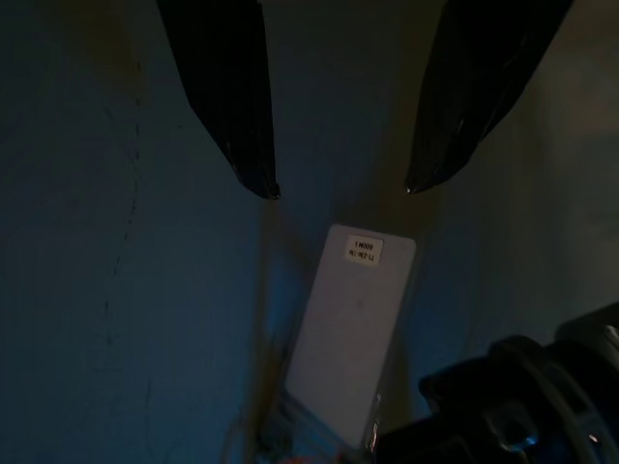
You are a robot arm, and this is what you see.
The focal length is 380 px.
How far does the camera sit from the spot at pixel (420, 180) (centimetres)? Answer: Approximately 9.8 cm.
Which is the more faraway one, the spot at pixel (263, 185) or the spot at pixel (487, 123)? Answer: The spot at pixel (263, 185).
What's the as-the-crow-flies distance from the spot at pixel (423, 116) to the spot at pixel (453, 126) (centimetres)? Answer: Approximately 1.4 cm.
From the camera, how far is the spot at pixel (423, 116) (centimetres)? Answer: Approximately 9.1 cm.
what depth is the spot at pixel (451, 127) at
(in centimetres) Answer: Approximately 7.9 cm.
